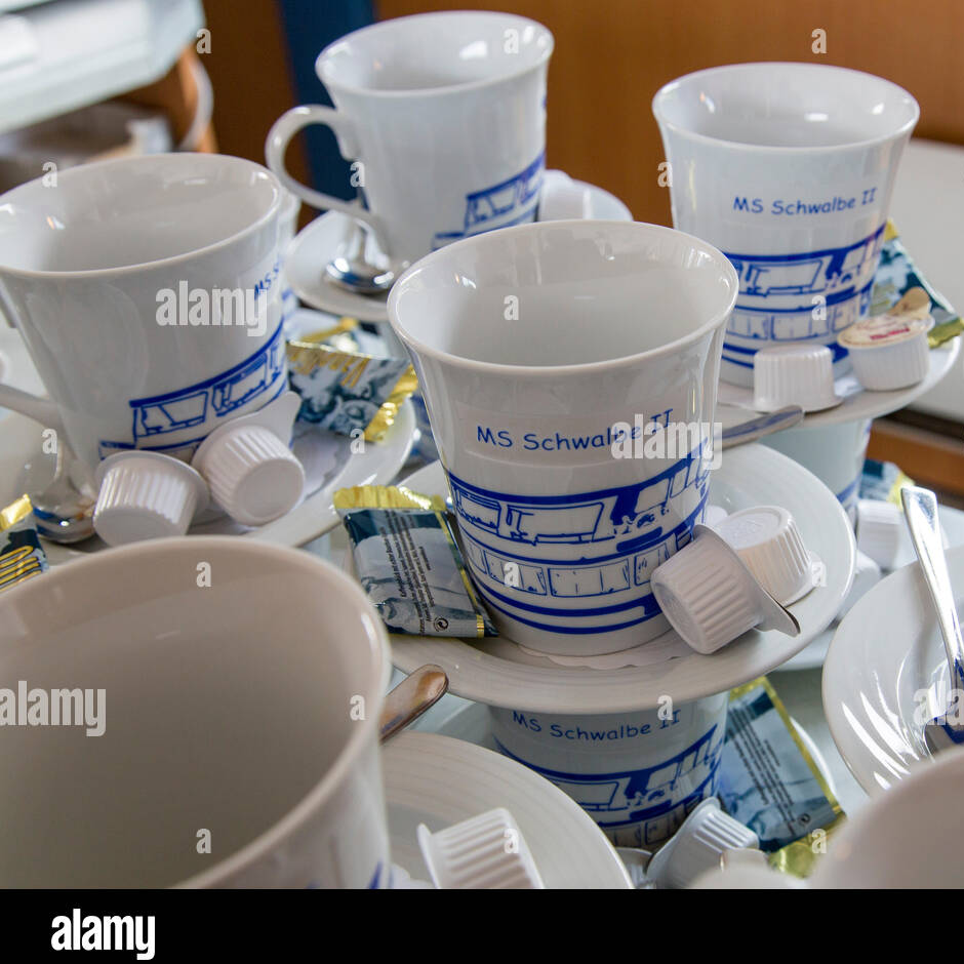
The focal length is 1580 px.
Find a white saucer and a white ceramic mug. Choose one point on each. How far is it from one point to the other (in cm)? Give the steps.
White saucer: at (683, 671), depth ≈ 39.7 cm
White ceramic mug: at (569, 413), depth ≈ 37.1 cm
Gap in the image plane ≈ 6.9 cm
Depth gap = 39.7 − 37.1 = 2.6 cm
Distance = √(gap in the image plane² + depth gap²) = √(6.9² + 2.6²) = 7.4 cm
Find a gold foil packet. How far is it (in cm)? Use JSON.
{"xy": [773, 779], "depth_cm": 45.3}
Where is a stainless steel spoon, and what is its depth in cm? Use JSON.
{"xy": [946, 617], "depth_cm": 40.8}
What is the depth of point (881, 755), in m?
0.38
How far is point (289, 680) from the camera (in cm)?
33.4
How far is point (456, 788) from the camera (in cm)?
37.5
